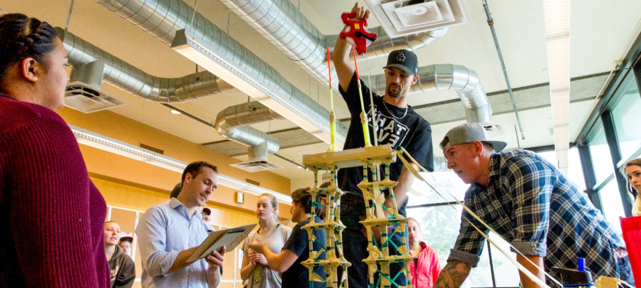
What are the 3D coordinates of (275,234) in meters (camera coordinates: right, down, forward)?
(-0.35, 0.69, 3.48)

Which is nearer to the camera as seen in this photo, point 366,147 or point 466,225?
point 366,147

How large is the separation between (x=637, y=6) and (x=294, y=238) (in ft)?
15.0

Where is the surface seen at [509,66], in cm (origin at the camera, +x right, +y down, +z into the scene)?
(249, -102, 595)

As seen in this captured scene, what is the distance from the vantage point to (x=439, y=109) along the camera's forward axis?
7301 mm

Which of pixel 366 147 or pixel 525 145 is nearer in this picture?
pixel 366 147

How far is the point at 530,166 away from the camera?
173cm

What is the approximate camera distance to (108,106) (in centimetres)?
423

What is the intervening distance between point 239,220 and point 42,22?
905 cm

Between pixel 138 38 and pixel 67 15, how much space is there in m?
0.73

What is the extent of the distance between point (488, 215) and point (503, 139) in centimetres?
756

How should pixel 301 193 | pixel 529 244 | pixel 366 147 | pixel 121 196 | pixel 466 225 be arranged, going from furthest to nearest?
pixel 121 196 → pixel 301 193 → pixel 466 225 → pixel 529 244 → pixel 366 147

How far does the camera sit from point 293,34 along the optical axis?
153 inches

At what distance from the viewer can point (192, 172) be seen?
104 inches

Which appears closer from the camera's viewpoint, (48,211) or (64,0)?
(48,211)

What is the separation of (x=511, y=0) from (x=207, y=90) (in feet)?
11.4

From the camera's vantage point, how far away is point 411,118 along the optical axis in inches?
71.7

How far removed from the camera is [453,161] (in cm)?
204

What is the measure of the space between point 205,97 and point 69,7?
2.42 m

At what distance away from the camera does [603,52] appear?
18.7 feet

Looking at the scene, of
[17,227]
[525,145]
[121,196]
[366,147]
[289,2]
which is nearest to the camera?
[17,227]

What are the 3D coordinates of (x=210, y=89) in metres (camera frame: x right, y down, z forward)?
(-1.31, -0.65, 5.37)

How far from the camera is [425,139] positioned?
5.98ft
